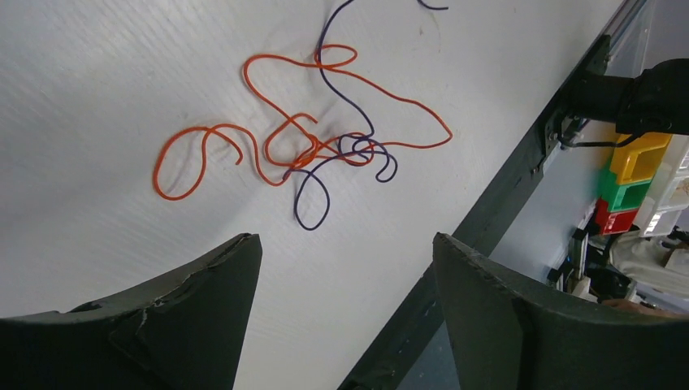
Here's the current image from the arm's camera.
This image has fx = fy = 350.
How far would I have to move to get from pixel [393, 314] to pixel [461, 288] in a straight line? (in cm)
29.2
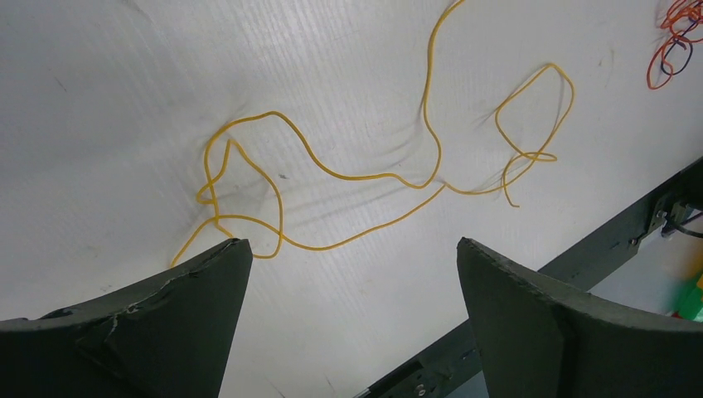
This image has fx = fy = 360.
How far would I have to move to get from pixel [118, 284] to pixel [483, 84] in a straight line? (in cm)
28.1
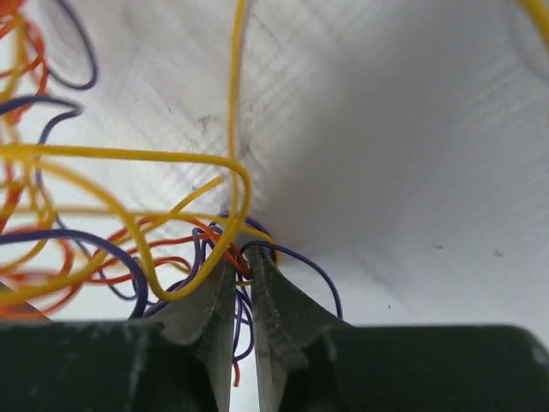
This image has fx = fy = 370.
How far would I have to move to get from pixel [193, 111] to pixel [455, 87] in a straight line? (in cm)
7.7
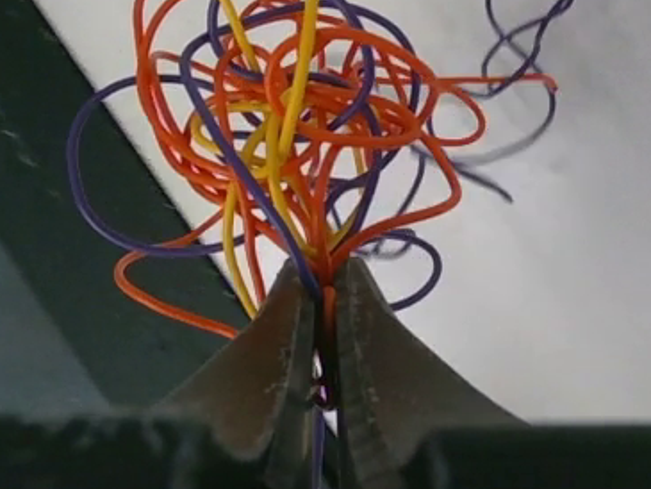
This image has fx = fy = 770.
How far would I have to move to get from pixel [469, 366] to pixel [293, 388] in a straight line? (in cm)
26.3
